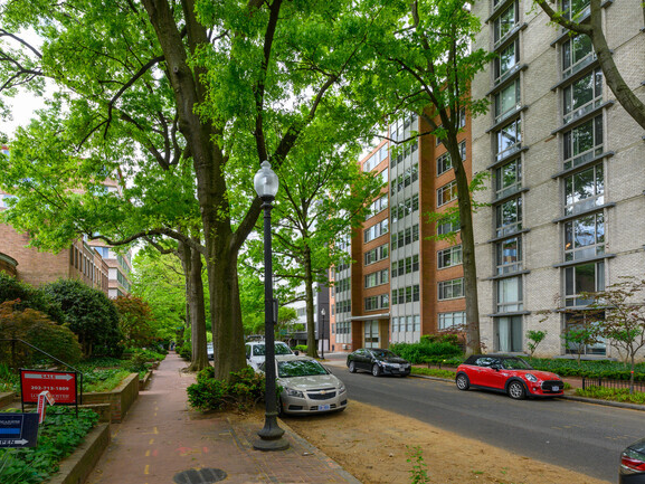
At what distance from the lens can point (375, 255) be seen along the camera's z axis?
49.9 metres

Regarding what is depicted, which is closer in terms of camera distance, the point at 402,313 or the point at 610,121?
the point at 610,121

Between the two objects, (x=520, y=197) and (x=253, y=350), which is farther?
(x=520, y=197)

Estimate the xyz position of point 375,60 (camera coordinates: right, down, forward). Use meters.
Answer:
(1.84, -6.35, 15.86)

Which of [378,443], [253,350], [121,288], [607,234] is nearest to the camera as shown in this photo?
[378,443]

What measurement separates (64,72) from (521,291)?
25427 millimetres

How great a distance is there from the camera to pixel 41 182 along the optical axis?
57.0 ft

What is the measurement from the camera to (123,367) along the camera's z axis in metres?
18.3

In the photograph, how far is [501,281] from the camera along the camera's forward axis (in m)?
29.1

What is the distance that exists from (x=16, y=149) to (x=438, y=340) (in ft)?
84.2

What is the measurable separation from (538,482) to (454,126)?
1819cm

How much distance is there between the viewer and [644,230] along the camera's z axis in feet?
63.4

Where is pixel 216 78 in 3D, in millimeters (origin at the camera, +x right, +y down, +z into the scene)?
(-2202, -3386, 9394)

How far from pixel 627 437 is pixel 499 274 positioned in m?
20.8

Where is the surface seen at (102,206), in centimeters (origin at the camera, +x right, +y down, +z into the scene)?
(-850, -138, 1750)

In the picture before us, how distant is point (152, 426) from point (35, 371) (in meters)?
3.73

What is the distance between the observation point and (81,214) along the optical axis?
1704cm

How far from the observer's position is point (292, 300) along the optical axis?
3872 cm

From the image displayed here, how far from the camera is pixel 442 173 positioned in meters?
37.3

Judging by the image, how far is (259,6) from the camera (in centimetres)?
1063

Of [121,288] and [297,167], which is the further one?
[121,288]

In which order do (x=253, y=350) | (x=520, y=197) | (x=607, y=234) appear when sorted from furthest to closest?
1. (x=520, y=197)
2. (x=607, y=234)
3. (x=253, y=350)

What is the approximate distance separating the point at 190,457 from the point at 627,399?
501 inches
